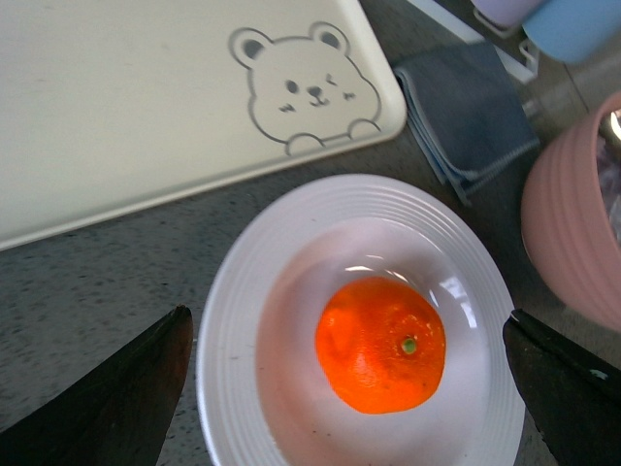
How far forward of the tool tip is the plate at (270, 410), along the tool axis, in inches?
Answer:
2.0 in
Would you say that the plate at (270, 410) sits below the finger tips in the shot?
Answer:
yes
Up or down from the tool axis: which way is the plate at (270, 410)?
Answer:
down
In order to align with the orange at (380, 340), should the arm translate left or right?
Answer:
right
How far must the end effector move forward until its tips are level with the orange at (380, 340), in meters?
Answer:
0.068 m
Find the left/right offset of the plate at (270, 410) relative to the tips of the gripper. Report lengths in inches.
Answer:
1.2 in left
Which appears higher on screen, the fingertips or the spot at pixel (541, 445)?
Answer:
the fingertips
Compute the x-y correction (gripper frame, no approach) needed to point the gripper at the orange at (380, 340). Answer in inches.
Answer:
1.1 in right, then 2.9 in down
